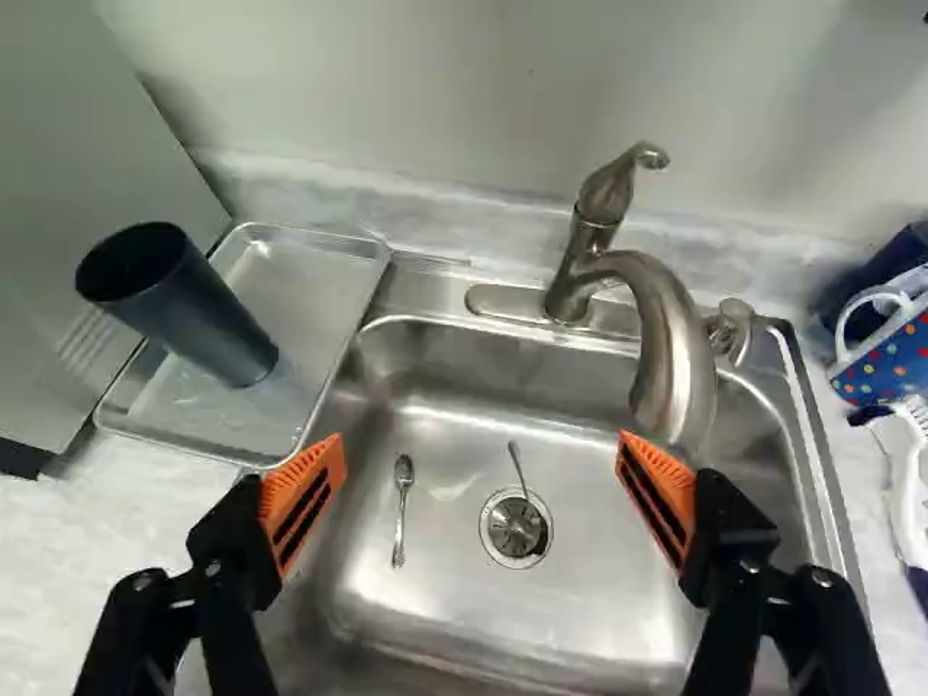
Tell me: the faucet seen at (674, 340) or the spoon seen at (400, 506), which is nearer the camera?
The faucet is closer to the camera.
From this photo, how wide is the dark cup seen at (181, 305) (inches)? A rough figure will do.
Somewhere near 3 inches.
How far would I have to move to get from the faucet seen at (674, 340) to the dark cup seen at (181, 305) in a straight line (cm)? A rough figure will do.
Just about 37 centimeters.
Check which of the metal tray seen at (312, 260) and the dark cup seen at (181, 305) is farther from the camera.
I'd go with the metal tray.
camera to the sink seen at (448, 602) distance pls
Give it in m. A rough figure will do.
Approximately 0.48 meters.
